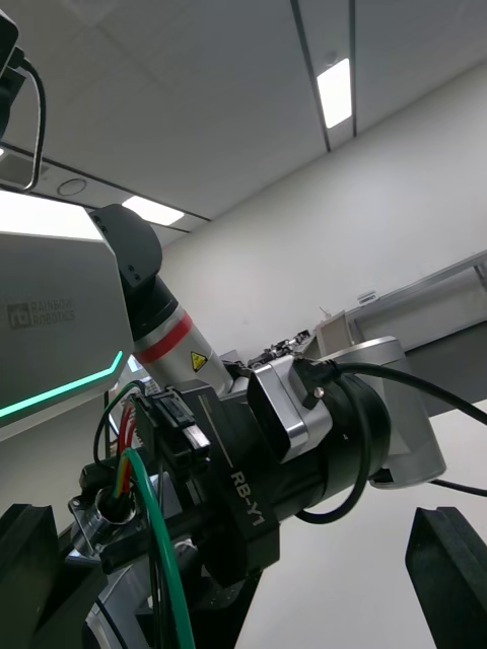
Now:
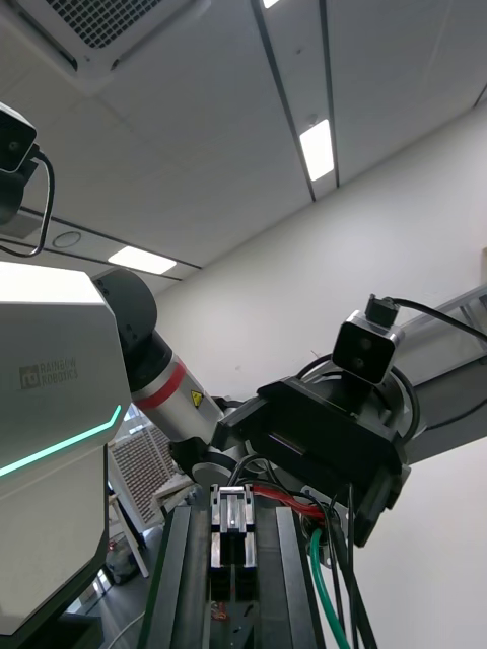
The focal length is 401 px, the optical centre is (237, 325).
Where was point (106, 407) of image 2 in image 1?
[106, 352]
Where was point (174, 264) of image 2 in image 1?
[182, 215]
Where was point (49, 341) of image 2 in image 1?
[41, 277]
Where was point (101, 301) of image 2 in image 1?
[101, 238]
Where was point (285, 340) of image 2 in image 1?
[293, 296]
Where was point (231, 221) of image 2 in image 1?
[242, 171]
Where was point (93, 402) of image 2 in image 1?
[92, 346]
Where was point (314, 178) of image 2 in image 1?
[329, 126]
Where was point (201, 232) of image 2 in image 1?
[210, 182]
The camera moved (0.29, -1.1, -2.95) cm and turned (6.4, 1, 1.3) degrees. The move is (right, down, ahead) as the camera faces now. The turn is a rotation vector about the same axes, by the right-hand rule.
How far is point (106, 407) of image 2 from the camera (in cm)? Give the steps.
In image 1: (106, 352)
Lens distortion: small
With the camera's turn undone = (106, 352) rotated by (-6.4, -1, -1.3) degrees = (97, 401)
Disparity in x = 97 - 106 = -9 px, too small to triangulate
Depth ≈ 35.0 cm
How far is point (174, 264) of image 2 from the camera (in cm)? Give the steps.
In image 1: (182, 215)
Lens distortion: small
With the camera's turn undone = (182, 215) rotated by (-6.4, -1, -1.3) degrees = (174, 263)
Disparity in y = 263 - 264 = -1 px, too small to triangulate
Depth ≈ 534.0 cm
